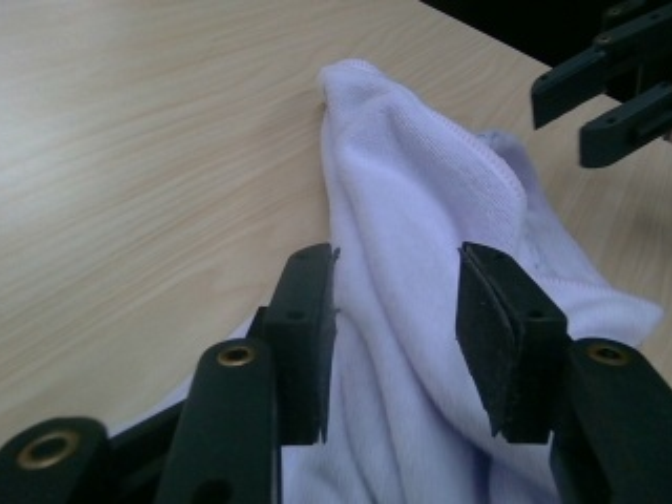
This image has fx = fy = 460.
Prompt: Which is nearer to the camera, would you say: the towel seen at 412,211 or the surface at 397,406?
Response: the surface at 397,406

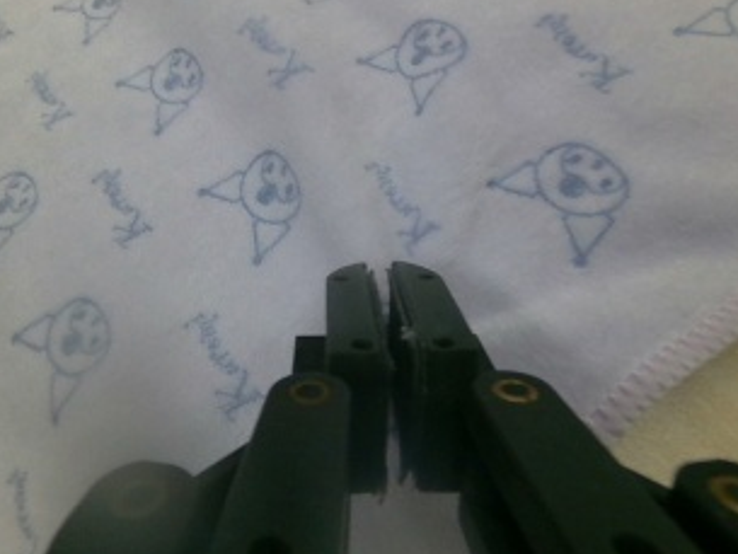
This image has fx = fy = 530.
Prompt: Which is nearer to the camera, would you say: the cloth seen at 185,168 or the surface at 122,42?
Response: the cloth seen at 185,168

